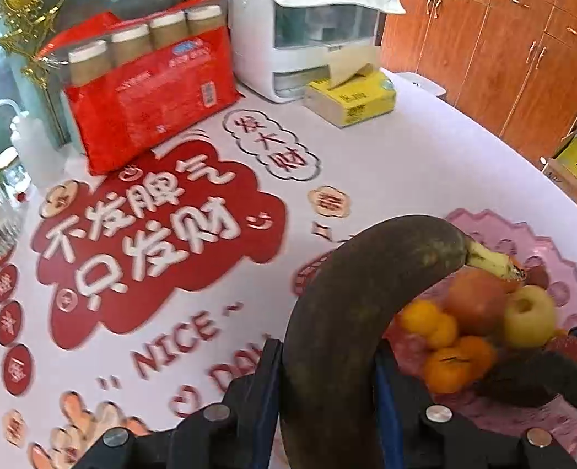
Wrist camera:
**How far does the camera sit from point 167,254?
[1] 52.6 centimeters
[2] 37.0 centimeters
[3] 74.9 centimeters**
[2]

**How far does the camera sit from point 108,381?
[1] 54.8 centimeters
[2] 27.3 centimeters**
[2]

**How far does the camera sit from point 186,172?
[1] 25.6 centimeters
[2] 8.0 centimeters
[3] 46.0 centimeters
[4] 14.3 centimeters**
[3]

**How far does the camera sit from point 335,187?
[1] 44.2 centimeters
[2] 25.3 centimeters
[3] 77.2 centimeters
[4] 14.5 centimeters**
[1]

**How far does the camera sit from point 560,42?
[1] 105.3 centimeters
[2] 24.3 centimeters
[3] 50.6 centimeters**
[1]

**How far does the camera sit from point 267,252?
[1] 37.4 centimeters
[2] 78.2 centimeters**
[1]

